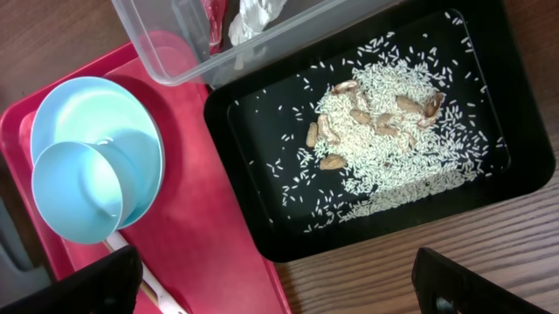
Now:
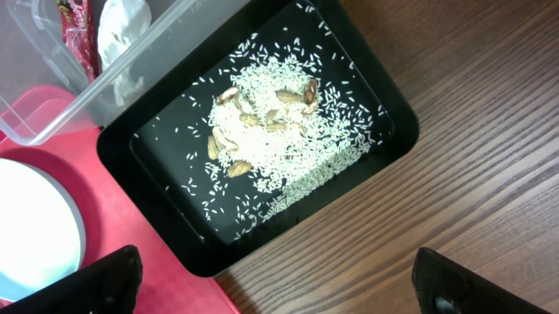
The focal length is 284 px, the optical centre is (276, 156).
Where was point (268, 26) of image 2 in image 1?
[408, 28]
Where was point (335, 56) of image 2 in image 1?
[469, 75]
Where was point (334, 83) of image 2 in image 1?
[459, 102]
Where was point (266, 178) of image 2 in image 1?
[357, 179]
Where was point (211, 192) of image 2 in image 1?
[296, 178]
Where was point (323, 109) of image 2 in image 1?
[439, 126]
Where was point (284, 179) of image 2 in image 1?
[375, 185]
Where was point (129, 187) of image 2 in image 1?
[222, 151]
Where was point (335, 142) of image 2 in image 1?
[441, 162]
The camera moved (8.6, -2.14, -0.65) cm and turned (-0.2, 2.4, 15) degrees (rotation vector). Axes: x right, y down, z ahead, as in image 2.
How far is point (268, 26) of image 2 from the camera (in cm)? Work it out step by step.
Same point in image 1: (408, 28)
Lens distortion: small
Without the rotation = (408, 28) rotated by (0.2, -2.4, -15) degrees = (357, 1)
Disparity in x = 357 − 268 = 89 px
Pixels from centre = 357 − 276 = 81 px
Depth = (focal length × move right − pixels from centre × move ahead) ÷ disparity = (284 × 8.6 − 81 × (-0.65)) ÷ 89 = (2442.4 − (-52.65)) ÷ 89 = 2495.05 ÷ 89 = 28.0 cm
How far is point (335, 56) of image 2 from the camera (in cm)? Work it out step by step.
Same point in image 1: (469, 75)
Lens distortion: small
Without the rotation = (469, 75) rotated by (0.2, -2.4, -15) degrees = (426, 31)
Disparity in x = 426 − 335 = 91 px
Pixels from centre = 426 − 276 = 150 px
Depth = (focal length × move right − pixels from centre × move ahead) ÷ disparity = (284 × 8.6 − 150 × (-0.65)) ÷ 91 = (2442.4 − (-97.5)) ÷ 91 = 2539.9 ÷ 91 = 27.9 cm
